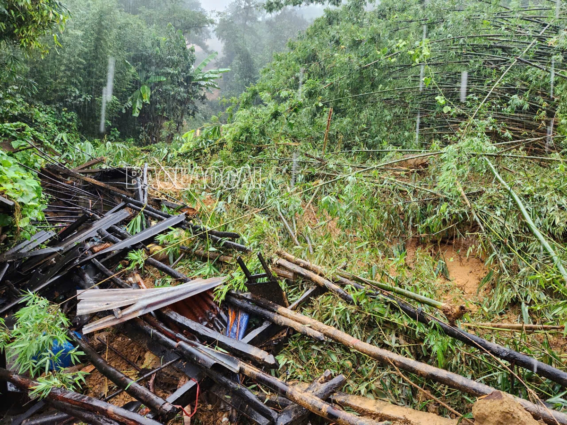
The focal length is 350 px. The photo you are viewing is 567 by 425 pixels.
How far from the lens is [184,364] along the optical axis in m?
2.28

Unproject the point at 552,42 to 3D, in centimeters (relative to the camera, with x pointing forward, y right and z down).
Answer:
(398, 309, -196)

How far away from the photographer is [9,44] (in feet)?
19.3

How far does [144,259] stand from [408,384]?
2453 mm

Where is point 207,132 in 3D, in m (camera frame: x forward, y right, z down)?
(6.26, -1.37, -1.45)

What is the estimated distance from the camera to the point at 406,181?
13.5 ft

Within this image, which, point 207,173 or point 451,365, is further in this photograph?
point 207,173

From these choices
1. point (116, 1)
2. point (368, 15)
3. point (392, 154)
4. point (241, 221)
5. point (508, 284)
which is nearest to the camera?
point (508, 284)

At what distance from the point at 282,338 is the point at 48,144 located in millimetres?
6411

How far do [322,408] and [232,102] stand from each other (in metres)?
7.18

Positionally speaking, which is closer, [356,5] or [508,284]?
[508,284]

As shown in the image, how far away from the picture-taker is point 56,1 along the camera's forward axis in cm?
542

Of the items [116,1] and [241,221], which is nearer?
[241,221]

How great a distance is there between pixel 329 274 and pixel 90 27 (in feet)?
39.5

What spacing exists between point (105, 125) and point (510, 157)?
12306 millimetres

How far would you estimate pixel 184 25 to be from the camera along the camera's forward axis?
19.6 metres

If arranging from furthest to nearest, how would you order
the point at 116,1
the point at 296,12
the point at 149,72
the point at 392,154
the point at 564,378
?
the point at 296,12
the point at 116,1
the point at 149,72
the point at 392,154
the point at 564,378

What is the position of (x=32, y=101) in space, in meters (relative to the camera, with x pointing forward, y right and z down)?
(9.95, -7.20, -3.19)

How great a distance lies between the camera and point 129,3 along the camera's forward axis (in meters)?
21.0

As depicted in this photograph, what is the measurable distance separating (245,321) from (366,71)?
4.95m

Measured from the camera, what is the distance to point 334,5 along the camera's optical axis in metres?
9.22

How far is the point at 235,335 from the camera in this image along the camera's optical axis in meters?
2.51

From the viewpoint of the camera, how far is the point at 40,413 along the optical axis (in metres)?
2.33
